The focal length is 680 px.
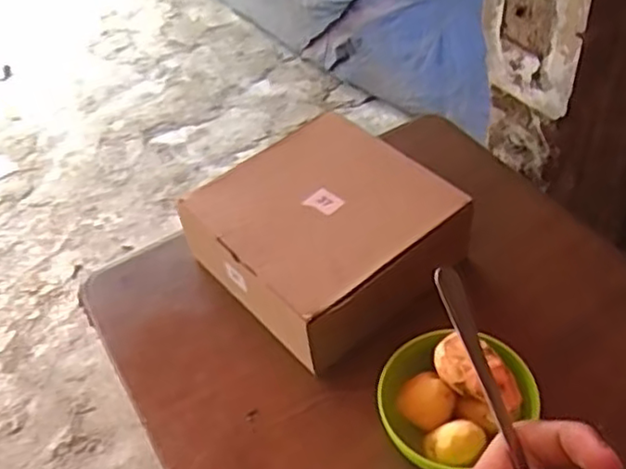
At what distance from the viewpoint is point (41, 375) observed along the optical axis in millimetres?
1738

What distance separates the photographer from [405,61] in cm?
214.7

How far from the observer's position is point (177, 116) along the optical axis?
2441mm

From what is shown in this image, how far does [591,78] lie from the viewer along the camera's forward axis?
1.072 m

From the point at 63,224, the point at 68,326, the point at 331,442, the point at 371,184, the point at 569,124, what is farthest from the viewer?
the point at 63,224

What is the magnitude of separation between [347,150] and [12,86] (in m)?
2.186

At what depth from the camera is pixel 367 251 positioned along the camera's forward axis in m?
0.766

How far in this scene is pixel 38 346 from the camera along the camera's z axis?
1.793 meters

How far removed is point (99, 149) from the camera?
233.8 cm

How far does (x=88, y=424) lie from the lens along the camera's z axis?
1631 millimetres

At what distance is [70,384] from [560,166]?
1257 millimetres

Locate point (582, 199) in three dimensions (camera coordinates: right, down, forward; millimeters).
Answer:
(511, -66, 1276)

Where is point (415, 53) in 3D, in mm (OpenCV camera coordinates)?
(315, -560, 2093)

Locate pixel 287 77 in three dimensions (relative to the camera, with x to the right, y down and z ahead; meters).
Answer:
(-0.097, -0.587, 2.542)

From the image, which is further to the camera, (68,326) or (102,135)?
(102,135)

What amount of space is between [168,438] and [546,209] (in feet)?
1.833

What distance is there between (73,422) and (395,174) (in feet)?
3.815

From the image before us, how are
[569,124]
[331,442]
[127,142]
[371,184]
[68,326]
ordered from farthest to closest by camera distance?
[127,142], [68,326], [569,124], [371,184], [331,442]

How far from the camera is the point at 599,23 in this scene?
3.253 ft

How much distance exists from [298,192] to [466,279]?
0.254 m

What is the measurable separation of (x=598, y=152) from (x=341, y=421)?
0.754 metres

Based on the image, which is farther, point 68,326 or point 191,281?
point 68,326

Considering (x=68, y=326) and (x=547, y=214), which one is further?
(x=68, y=326)
